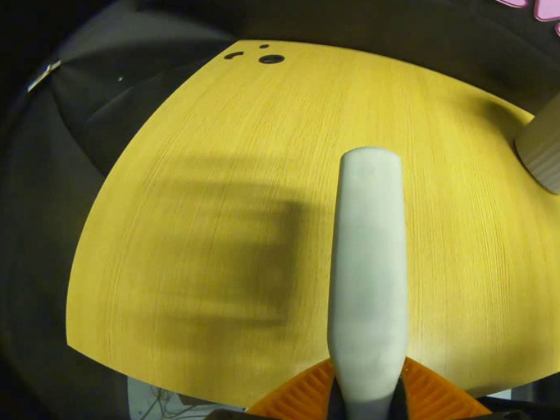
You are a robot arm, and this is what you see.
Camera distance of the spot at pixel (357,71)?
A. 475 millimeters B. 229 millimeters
A
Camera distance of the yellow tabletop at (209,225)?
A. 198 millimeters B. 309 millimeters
B
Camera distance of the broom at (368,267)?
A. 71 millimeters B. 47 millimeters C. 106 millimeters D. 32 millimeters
C
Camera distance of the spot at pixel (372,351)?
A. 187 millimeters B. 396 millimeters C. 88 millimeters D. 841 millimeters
C
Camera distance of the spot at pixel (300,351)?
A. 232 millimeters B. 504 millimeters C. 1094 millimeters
A
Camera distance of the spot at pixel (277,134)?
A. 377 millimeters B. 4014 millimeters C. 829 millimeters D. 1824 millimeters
A
